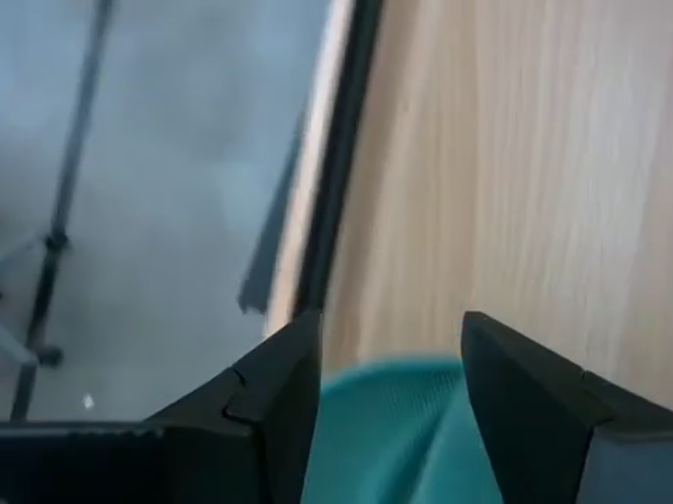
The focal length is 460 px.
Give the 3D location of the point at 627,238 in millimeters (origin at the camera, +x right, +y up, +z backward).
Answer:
(94, 4, -142)

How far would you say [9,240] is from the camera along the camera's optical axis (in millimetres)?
1705

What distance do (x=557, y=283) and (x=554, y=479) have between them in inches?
3.79

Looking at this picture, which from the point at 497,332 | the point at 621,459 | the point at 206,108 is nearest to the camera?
the point at 621,459

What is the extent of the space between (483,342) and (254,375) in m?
0.045

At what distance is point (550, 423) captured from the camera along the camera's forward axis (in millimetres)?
65

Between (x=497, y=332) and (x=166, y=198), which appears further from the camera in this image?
(x=166, y=198)

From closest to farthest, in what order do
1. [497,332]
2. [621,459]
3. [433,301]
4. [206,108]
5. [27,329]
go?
[621,459], [497,332], [433,301], [206,108], [27,329]

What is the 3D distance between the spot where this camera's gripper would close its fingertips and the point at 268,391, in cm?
5.0

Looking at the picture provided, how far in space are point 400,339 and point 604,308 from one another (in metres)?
0.070

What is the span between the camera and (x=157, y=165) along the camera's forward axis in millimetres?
1502

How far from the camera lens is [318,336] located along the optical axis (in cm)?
9.5

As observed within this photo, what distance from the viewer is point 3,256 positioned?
152.6cm

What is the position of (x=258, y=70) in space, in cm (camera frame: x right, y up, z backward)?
(-23.5, 55.3, -139.7)

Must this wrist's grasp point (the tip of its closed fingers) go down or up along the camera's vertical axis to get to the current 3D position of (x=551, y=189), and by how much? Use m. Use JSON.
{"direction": "up", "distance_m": 0.041}

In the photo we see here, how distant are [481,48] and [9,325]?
6.429ft

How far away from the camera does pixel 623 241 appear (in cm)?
14.2

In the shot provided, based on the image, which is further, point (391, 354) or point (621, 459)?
point (391, 354)

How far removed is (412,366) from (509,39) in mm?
122

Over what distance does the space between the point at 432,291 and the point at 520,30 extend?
10.0 cm

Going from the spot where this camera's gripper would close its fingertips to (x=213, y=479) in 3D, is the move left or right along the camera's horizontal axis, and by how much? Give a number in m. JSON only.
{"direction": "left", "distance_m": 0.027}

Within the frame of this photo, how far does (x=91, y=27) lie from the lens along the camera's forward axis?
1.664 m

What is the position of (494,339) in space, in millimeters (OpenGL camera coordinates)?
(31, -17, -86)

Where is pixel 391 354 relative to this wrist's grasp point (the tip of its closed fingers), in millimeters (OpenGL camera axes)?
(5, -18, -59)

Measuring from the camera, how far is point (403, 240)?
170 mm

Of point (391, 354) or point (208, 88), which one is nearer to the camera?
point (391, 354)

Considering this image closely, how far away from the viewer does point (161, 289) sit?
1.447m
